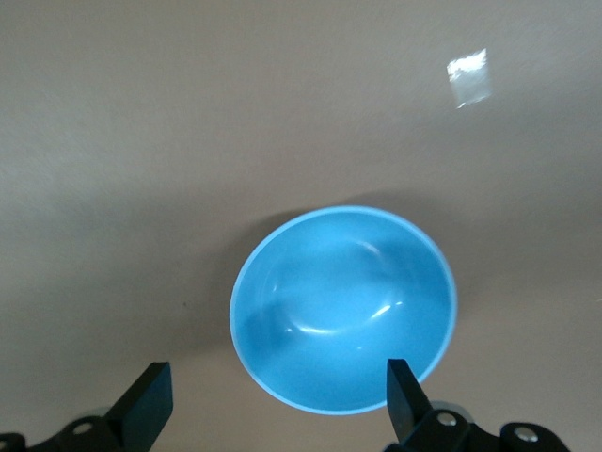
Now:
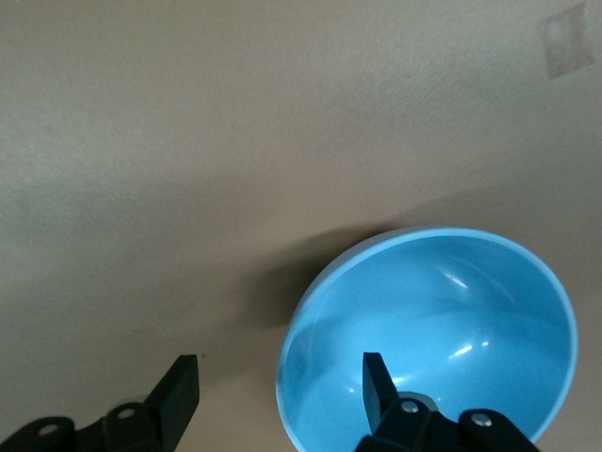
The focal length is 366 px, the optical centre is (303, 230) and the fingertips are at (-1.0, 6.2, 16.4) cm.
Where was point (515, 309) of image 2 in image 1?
[417, 275]
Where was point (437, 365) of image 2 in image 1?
[364, 321]
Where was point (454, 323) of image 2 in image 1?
[377, 287]
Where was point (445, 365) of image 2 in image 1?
[369, 321]
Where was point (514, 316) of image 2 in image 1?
[417, 281]
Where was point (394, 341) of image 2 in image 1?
[330, 300]
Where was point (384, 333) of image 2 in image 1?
[322, 294]
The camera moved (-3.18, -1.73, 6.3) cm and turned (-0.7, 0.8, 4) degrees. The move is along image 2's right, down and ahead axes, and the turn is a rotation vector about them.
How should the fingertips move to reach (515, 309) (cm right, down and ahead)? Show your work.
Same point in image 1: (417, 275)
Lens distortion: small
With the camera's turn undone = (417, 275) rotated by (0.7, -0.8, -4) degrees = (414, 262)
Shift in x = 414 - 515 = -101 px
Pixels from centre = 414 - 303 = 111 px
Depth = (focal length * move right - pixels from centre * move ahead) / shift = (366 * (-3.18) - 111 * 6.3) / (-101) = (-1163.88 - 699.3) / (-101) = -1863.18 / (-101) = 18.4 cm
Right of the camera = (x - centre x) * depth / focal length = (515 - 303) * 18.4 / 366 = 10.7 cm
Down from the camera = (y - centre y) * depth / focal length = (309 - 230) * 18.4 / 366 = 4.0 cm
From the fingertips = (right, down, depth) - fingertips = (10.7, 4.0, 18.4) - (-1.0, 6.2, 16.4) = (11.7, -2.2, 2.0) cm
Would the fingertips close on that exact spot? no
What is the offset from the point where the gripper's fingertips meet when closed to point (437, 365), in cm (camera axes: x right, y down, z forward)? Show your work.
Same point in image 1: (364, 321)
Lens distortion: small
With the camera's turn undone = (364, 321) rotated by (0.7, -0.8, -4) degrees = (365, 312)
Shift in x = 365 - 437 = -72 px
Pixels from centre = 365 - 303 = 62 px
Depth = (focal length * move right - pixels from centre * move ahead) / shift = (366 * (-3.18) - 62 * 6.3) / (-72) = (-1163.88 - 390.6) / (-72) = -1554.48 / (-72) = 21.6 cm
Right of the camera = (x - centre x) * depth / focal length = (437 - 303) * 21.6 / 366 = 7.9 cm
Down from the camera = (y - centre y) * depth / focal length = (365 - 230) * 21.6 / 366 = 8.0 cm
From the fingertips = (right, down, depth) - fingertips = (7.9, 8.0, 21.6) - (-1.0, 6.2, 16.4) = (8.9, 1.8, 5.2) cm
Would the fingertips close on that exact spot? no
